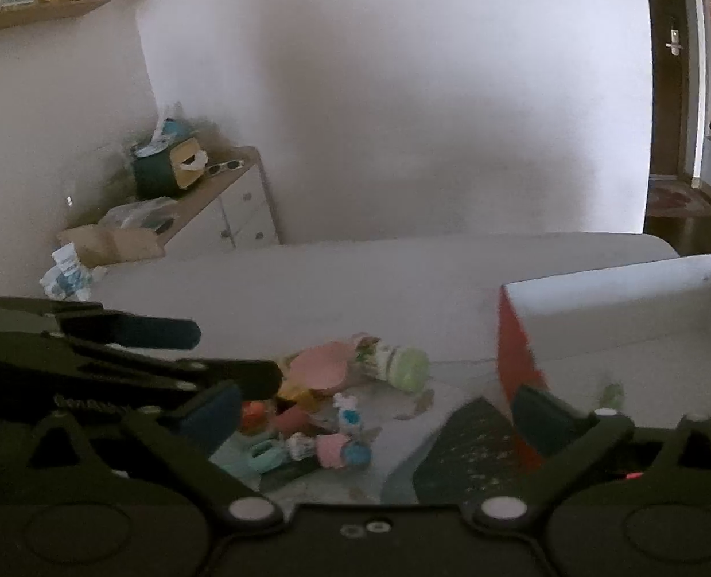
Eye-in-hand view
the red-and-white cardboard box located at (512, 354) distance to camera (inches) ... 13.9
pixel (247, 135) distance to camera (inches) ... 52.0
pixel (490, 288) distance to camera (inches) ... 21.9
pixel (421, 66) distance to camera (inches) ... 43.7
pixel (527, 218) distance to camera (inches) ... 51.6
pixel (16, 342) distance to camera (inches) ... 4.9
